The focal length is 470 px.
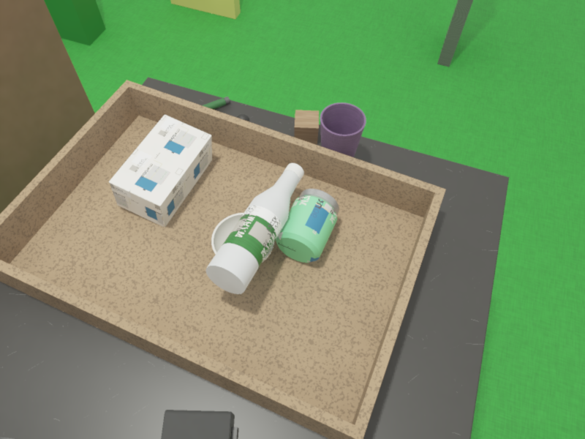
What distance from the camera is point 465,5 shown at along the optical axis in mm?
1882

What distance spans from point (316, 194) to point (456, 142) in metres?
1.32

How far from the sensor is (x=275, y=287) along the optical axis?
73.2 centimetres

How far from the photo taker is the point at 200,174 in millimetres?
843

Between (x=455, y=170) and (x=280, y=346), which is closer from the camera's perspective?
(x=280, y=346)

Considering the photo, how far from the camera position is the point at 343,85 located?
2.05m

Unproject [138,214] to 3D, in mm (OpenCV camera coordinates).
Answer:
(-256, -9, 788)

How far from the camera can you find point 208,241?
774 mm

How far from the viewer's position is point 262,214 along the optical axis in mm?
678

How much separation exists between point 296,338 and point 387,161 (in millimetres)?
378

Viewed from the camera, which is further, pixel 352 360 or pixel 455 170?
pixel 455 170

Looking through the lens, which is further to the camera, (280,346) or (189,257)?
(189,257)

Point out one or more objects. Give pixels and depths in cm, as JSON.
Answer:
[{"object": "bottle", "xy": [254, 234], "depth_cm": 65.7}, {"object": "cup", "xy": [341, 124], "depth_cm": 83.2}, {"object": "block", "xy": [306, 126], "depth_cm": 86.2}, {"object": "jar", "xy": [308, 225], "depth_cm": 70.8}]

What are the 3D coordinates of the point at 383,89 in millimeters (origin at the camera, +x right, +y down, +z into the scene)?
(392, -559, 2042)

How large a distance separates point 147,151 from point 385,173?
15.36 inches

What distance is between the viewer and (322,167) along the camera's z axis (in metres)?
0.82

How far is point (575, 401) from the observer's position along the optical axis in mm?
1352

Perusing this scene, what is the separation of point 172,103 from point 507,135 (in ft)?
4.98
